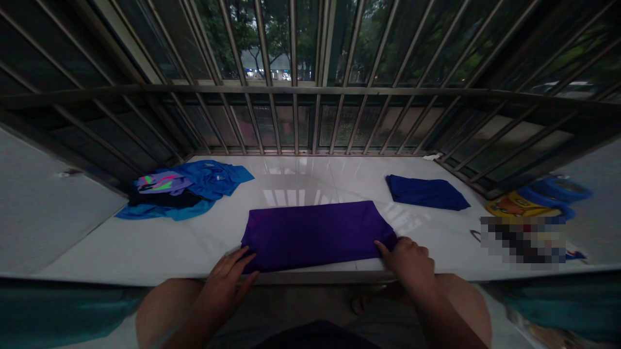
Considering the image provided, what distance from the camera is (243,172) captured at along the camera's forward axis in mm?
747

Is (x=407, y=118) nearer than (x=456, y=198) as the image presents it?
No

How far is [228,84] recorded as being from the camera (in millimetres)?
599

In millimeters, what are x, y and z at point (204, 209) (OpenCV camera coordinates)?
(-372, 193, 549)

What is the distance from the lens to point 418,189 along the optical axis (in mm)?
610

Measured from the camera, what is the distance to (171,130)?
0.762m

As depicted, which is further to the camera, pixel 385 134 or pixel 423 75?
pixel 385 134

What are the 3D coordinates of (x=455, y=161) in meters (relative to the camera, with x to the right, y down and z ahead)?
(0.787, -0.057, 0.792)

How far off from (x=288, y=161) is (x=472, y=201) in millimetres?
914

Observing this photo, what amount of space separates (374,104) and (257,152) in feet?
2.257

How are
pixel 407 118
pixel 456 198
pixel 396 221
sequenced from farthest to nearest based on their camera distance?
1. pixel 396 221
2. pixel 407 118
3. pixel 456 198

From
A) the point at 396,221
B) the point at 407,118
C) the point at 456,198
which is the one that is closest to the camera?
the point at 456,198

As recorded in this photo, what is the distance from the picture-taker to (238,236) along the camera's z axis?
0.515 m

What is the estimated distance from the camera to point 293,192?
4.218 feet

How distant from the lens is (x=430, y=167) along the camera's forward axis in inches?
34.24

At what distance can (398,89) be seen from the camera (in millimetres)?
607

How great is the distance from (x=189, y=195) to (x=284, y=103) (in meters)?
0.622

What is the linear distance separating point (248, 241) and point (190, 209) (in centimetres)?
27.4

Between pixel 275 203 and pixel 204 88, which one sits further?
pixel 275 203

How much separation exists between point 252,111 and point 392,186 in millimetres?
753

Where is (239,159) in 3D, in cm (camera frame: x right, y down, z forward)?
(-41.3, -8.2, 93.4)

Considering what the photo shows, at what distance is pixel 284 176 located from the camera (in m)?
1.081

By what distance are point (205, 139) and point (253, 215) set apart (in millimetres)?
661
